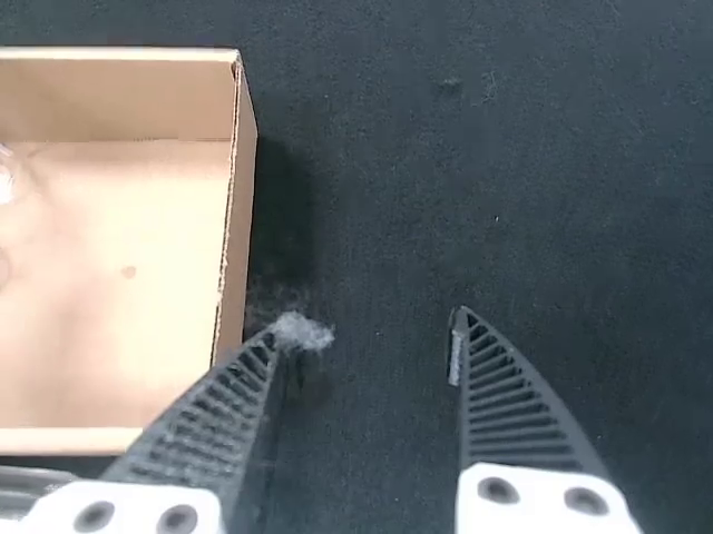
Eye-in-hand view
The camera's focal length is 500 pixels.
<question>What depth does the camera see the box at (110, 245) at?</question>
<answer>The depth is 22.6cm.</answer>
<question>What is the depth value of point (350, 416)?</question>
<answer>19.9cm or so.</answer>
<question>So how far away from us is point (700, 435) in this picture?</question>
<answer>Depth: 19.6cm.</answer>
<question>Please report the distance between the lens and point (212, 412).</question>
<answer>It's roughly 9.8cm from the lens.</answer>
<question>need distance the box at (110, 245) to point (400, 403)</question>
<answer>Best guess: 14.4cm.</answer>
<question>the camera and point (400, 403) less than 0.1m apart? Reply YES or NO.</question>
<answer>NO.</answer>
